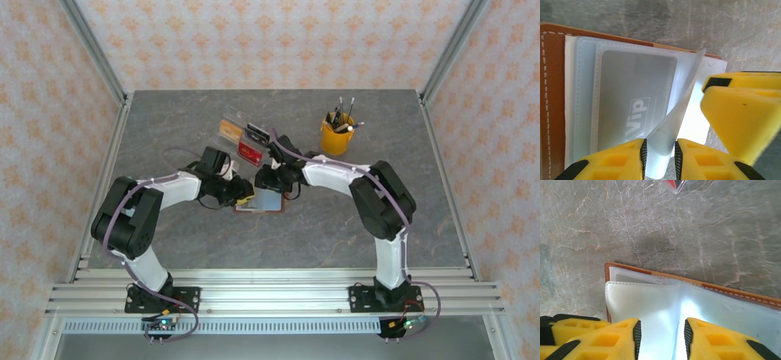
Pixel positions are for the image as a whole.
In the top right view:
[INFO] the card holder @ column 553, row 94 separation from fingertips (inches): 2.6
